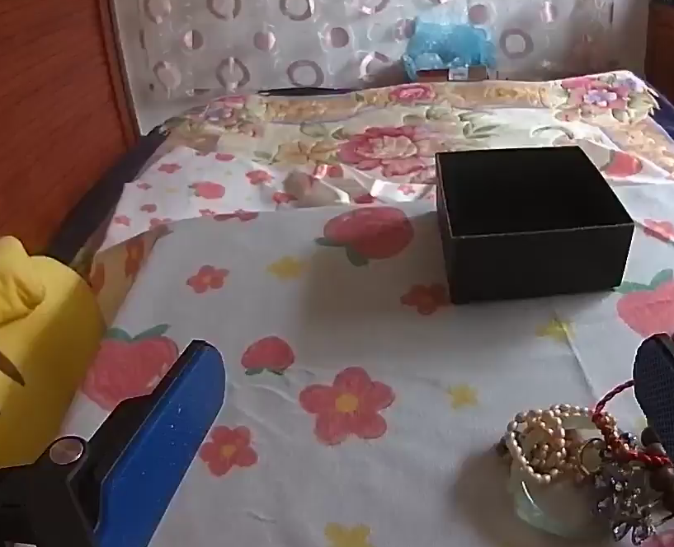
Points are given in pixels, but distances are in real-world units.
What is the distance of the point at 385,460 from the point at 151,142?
3.927ft

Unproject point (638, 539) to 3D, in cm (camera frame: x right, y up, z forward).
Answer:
(13.2, -13.3, 18.5)

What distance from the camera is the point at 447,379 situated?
11.66 inches

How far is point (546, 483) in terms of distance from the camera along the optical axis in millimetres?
226

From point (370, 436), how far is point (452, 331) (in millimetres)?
95

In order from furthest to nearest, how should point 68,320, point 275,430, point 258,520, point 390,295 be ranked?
point 68,320 > point 390,295 > point 275,430 > point 258,520

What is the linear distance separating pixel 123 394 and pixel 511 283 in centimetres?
27.2

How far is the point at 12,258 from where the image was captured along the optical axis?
52.1 centimetres

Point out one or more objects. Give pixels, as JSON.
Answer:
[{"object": "box", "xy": [533, 221]}]

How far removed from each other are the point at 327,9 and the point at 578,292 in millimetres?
1954

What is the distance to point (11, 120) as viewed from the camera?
2.644 ft

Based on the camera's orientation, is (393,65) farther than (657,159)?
Yes

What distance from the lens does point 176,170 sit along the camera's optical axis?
3.555 feet

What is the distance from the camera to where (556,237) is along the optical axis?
30.2 cm

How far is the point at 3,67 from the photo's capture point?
758mm

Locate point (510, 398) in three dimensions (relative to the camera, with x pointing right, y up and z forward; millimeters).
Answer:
(97, -74, 275)

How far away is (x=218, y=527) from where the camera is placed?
237 millimetres

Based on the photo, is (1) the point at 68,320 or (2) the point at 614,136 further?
(2) the point at 614,136
